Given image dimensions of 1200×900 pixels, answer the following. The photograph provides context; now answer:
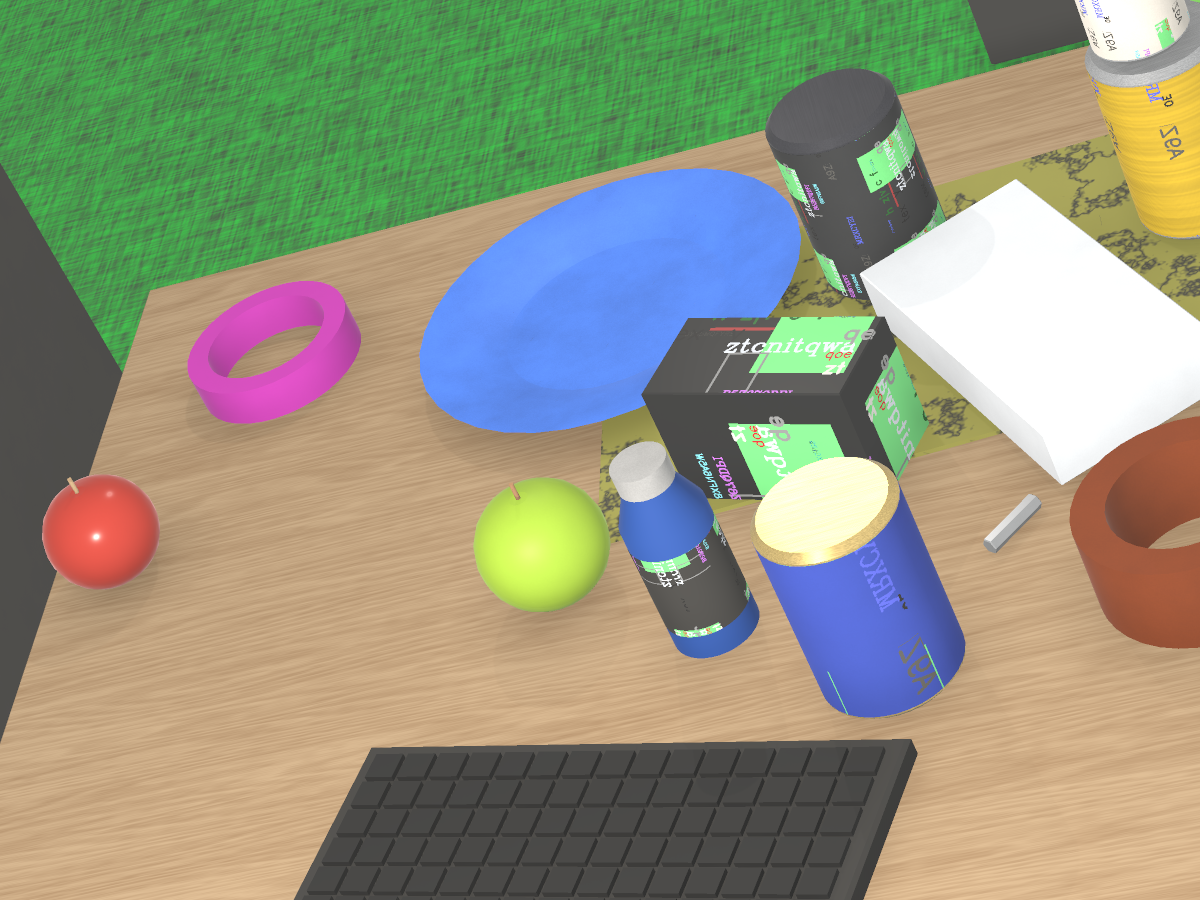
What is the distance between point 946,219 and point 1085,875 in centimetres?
51.0

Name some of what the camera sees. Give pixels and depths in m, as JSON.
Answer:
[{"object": "can", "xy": [852, 172], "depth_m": 1.925}, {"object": "bottle", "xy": [681, 554], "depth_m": 1.765}]

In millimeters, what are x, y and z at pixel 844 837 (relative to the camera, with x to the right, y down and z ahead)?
(112, 177, 1644)

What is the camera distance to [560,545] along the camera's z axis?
72.42 inches

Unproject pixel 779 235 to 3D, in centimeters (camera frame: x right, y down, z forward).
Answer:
(10.2, -12.2, 204.1)

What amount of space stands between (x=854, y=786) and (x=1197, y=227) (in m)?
0.413

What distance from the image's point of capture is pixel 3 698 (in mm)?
2105

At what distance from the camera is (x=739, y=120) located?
356.1 centimetres

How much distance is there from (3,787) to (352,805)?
24.9 centimetres

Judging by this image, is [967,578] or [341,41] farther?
[341,41]

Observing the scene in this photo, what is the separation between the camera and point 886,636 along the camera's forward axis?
1.686 meters

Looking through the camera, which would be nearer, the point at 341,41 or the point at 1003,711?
the point at 1003,711

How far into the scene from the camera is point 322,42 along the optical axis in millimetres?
4015

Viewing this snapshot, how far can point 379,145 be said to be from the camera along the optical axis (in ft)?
12.438

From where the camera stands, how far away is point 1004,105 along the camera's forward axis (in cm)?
208.8

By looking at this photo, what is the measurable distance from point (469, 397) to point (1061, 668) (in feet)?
1.517

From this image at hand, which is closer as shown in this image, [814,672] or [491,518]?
[814,672]

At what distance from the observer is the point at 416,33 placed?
394.9cm
